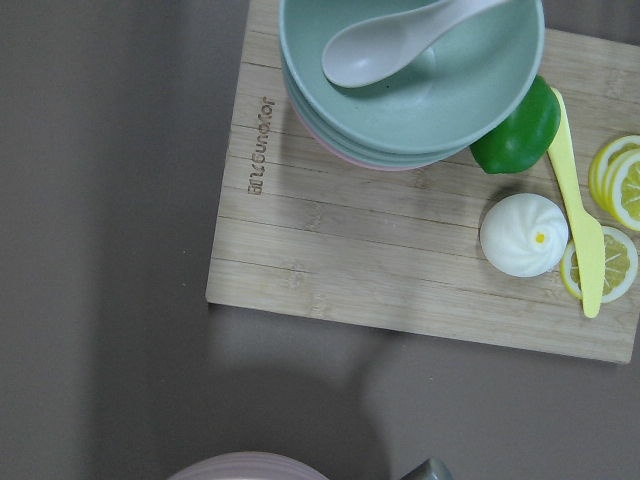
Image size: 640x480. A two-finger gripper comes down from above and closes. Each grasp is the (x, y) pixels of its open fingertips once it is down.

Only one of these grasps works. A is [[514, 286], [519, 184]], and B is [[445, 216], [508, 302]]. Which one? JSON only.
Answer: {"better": "A", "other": "slips"}

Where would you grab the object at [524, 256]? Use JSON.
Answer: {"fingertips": [[509, 289], [521, 180]]}

